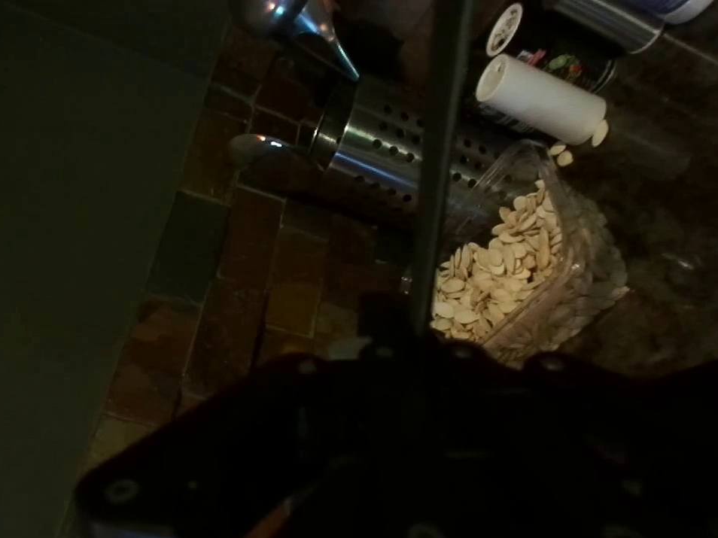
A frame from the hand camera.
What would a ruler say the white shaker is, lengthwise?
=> About 98 mm.
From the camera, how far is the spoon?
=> About 444 mm.
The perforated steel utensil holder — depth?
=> About 450 mm.
